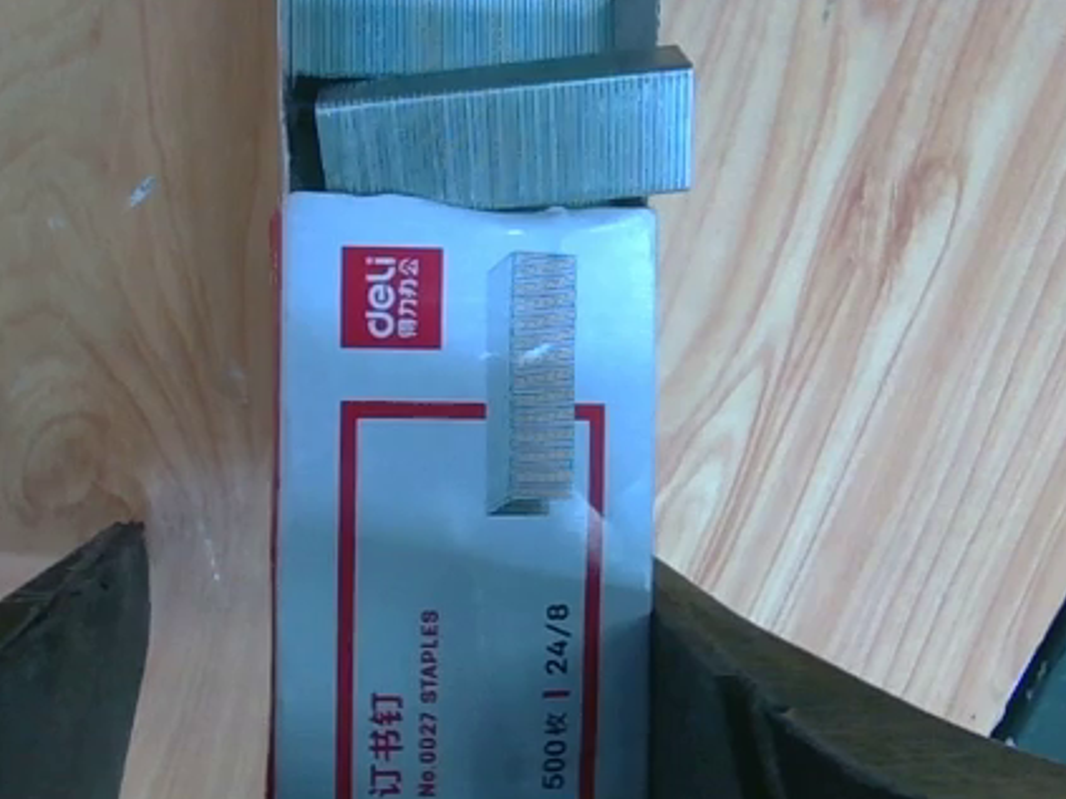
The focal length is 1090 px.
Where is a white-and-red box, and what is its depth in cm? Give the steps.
Position in the image: (467, 321)
Edge pixels: (277, 535), (652, 544)
Span in the image = √((652 - 277)² + (544 - 535)²) = 375 px
Actual span ≈ 3.7 cm
Depth = focal length · actual span / span in the image = 1090 · 3.7 / 375 = 10.8 cm
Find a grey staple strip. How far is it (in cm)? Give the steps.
Position in the image: (527, 134)
Edge pixels: (323, 160), (691, 118)
Span in the image = √((691 - 323)² + (160 - 118)²) = 370 px
Actual span ≈ 3.5 cm
Depth = focal length · actual span / span in the image = 1090 · 3.5 / 370 = 10.3 cm
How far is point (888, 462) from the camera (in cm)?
16.6
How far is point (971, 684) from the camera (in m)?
0.19
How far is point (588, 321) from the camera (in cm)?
10.7
